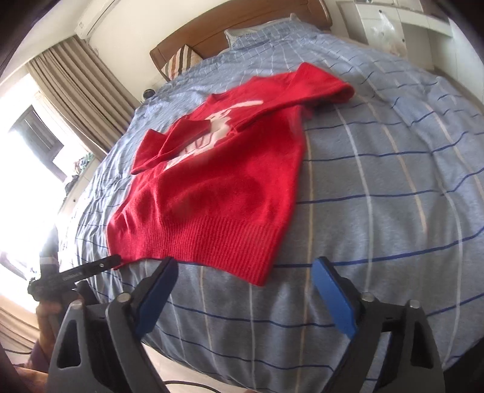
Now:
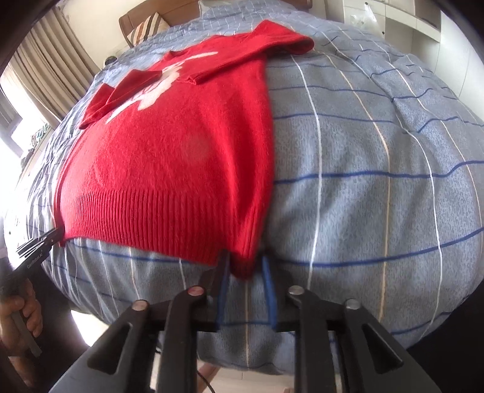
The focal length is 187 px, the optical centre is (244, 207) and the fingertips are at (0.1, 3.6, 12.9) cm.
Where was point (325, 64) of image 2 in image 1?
[369, 119]
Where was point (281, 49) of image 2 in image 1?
[325, 100]
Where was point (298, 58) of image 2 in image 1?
[343, 112]
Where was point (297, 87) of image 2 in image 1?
[349, 157]
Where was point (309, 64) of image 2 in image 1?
[355, 123]
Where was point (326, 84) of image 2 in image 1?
[373, 149]
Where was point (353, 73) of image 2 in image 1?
[395, 126]
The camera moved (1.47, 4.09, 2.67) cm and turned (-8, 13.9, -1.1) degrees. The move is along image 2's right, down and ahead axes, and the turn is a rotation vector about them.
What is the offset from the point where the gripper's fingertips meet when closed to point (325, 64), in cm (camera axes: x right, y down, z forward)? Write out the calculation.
In image 1: (369, 119)
Lens distortion: too large to triangulate
Estimated depth ≈ 15.6 cm
Right of the camera ≈ 9.5 cm
Down from the camera ≈ -16.8 cm
Offset = (right, down, depth) - fingertips = (9.5, -16.8, 15.6) - (0.1, 3.6, 12.9) = (9.4, -20.4, 2.7) cm
Between the fingers? no
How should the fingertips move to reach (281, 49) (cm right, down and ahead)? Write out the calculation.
In image 1: (325, 100)
Lens distortion: too large to triangulate
Estimated depth ≈ 18.4 cm
Right of the camera ≈ 5.1 cm
Down from the camera ≈ -21.7 cm
Offset = (right, down, depth) - fingertips = (5.1, -21.7, 18.4) - (0.1, 3.6, 12.9) = (5.0, -25.3, 5.5) cm
Between the fingers? no
